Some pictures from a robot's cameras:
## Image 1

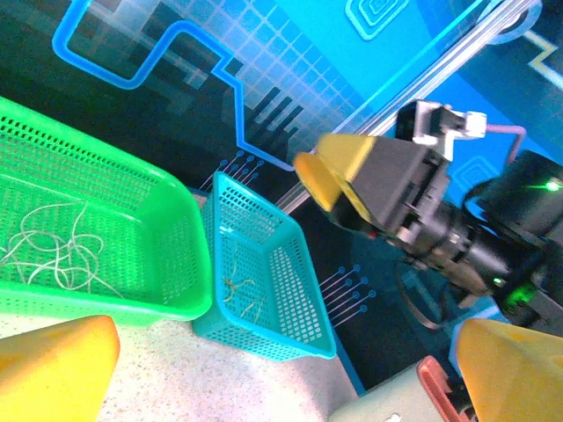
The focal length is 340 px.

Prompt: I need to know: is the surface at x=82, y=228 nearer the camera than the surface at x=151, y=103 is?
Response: yes

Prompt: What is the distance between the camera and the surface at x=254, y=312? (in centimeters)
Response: about 65.9 centimetres

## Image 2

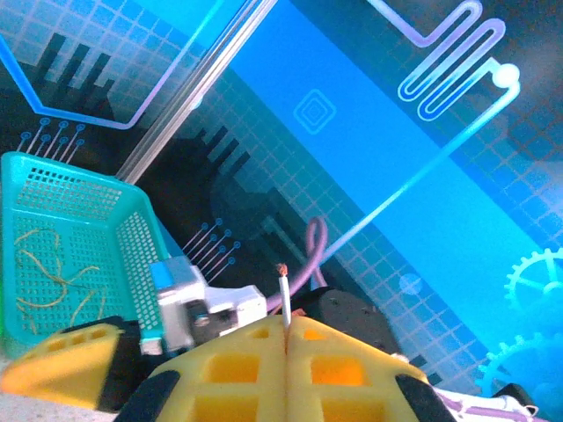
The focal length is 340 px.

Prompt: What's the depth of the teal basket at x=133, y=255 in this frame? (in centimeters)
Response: about 68.1 centimetres

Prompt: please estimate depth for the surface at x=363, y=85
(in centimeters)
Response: about 68.1 centimetres

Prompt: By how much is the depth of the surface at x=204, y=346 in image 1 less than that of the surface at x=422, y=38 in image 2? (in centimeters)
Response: 10.8 centimetres

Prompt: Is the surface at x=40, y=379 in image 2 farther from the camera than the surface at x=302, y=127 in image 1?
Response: no

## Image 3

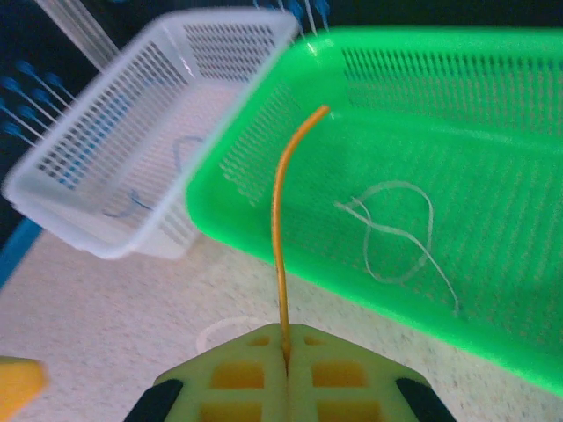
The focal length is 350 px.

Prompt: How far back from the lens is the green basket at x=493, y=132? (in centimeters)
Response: about 34.4 centimetres

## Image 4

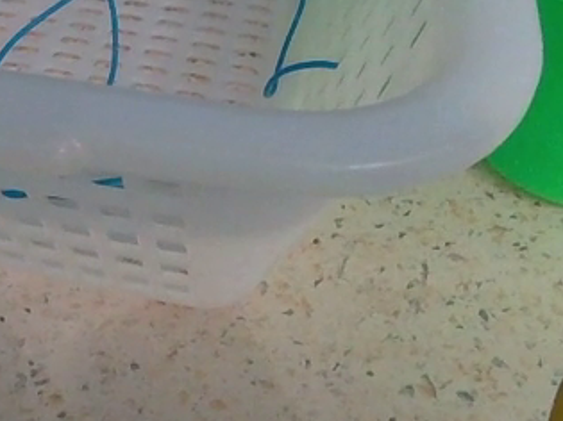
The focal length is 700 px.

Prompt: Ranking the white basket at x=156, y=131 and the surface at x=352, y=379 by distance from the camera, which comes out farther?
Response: the surface at x=352, y=379

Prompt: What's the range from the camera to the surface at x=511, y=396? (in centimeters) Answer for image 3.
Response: about 24.5 centimetres

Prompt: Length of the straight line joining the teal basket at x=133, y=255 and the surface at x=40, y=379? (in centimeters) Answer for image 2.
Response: about 49.8 centimetres

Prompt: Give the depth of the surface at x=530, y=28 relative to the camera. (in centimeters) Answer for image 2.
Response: about 56.7 centimetres

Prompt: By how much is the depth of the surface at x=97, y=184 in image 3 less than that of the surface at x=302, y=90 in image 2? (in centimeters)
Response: 23.9 centimetres

